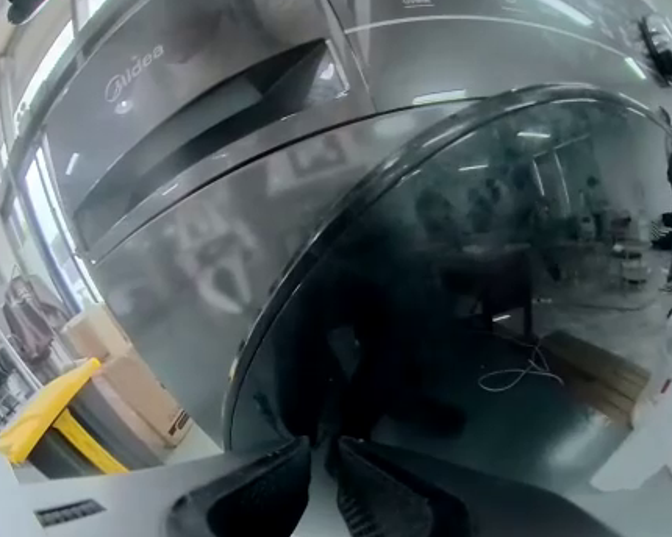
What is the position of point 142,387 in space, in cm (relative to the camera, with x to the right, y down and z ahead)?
(-79.4, 45.3, 70.8)

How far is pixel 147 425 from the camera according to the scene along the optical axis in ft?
2.15

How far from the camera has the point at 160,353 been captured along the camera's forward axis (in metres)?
0.14

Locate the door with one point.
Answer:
(497,275)

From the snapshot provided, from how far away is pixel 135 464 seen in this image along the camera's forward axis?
49.7cm

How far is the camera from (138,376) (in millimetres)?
709

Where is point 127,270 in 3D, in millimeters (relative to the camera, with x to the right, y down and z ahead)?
(-128, -4, 117)

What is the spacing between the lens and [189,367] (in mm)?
138

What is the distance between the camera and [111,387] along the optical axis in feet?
1.94

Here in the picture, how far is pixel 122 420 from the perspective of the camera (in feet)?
1.78

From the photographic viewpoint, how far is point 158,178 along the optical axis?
100 millimetres
